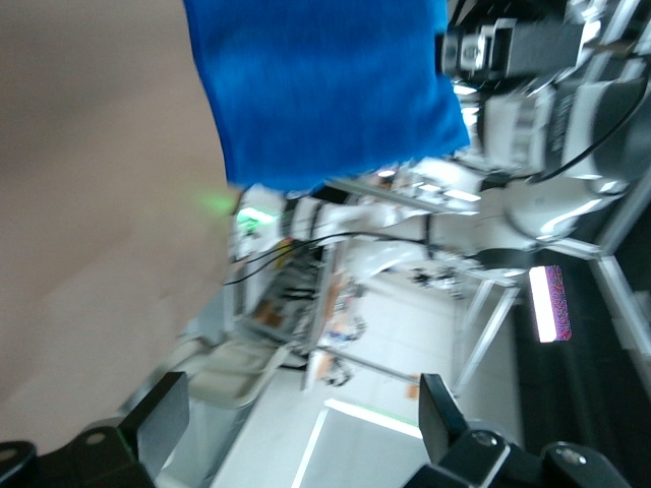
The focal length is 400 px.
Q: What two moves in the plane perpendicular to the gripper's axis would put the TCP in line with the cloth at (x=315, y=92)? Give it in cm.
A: Right 0.2 centimeters and up 15.6 centimeters.
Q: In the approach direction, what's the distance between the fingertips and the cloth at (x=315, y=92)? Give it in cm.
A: About 10.9 centimeters.
